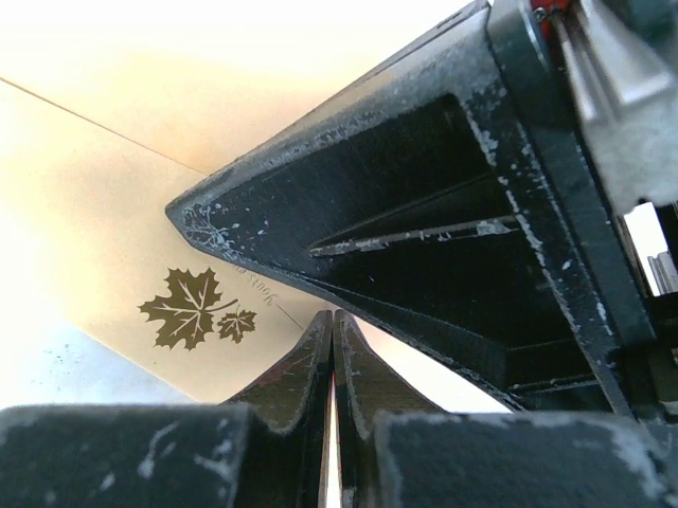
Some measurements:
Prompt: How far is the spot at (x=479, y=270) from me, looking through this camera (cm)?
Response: 8.4 centimetres.

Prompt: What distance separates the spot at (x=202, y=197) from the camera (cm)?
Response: 9.9 centimetres from the camera.

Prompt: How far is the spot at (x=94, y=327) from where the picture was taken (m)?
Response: 0.112 metres from the camera.

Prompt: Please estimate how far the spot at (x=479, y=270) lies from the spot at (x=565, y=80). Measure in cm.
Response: roughly 4.1 centimetres

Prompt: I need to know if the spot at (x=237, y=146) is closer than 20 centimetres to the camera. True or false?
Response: True.

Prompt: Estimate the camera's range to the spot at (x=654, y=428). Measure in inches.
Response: I'd estimate 2.5 inches.

